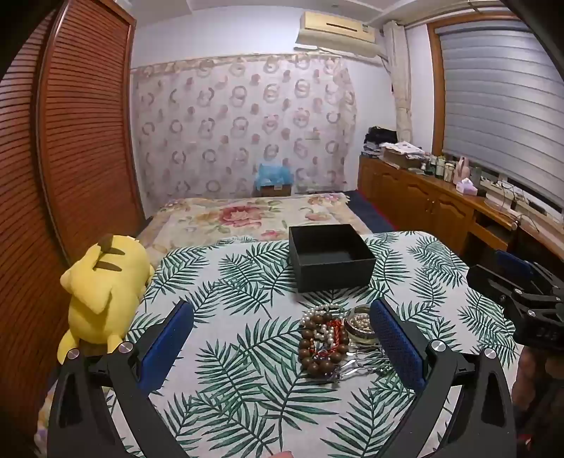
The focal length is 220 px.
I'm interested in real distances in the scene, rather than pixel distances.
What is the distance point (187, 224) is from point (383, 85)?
250.3 centimetres

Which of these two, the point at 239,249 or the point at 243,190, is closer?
the point at 239,249

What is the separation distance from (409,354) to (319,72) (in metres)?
2.45

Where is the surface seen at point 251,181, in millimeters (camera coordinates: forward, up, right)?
(2189, 601, -315)

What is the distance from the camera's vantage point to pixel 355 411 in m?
0.17

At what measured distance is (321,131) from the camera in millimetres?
2031

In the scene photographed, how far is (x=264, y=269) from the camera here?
397 mm

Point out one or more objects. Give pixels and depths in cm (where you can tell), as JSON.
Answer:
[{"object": "floral bed", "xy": [254, 215], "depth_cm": 130.4}, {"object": "slatted wooden wardrobe", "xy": [71, 141]}, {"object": "yellow plush toy", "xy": [102, 292], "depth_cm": 39.9}, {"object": "brown wooden bead bracelet", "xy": [310, 347]}, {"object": "white pearl strand", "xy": [326, 331]}]

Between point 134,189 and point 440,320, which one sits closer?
point 440,320

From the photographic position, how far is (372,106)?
1.95 metres

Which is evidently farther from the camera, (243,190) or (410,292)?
(243,190)

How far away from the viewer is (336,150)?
2140mm

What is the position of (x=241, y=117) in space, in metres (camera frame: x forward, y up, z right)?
(1.860, 1.198, -0.400)

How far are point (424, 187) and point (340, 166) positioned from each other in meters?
1.05

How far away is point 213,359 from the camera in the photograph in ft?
0.77

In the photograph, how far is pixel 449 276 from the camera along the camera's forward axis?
35.4cm

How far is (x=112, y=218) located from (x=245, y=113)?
1589 millimetres

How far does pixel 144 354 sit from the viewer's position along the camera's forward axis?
6.0cm
